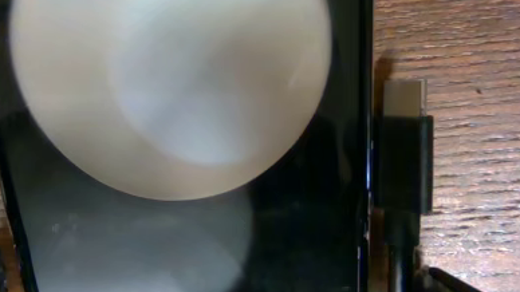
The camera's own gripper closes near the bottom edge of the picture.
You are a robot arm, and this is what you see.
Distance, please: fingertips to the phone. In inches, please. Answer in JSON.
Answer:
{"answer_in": 0.5}
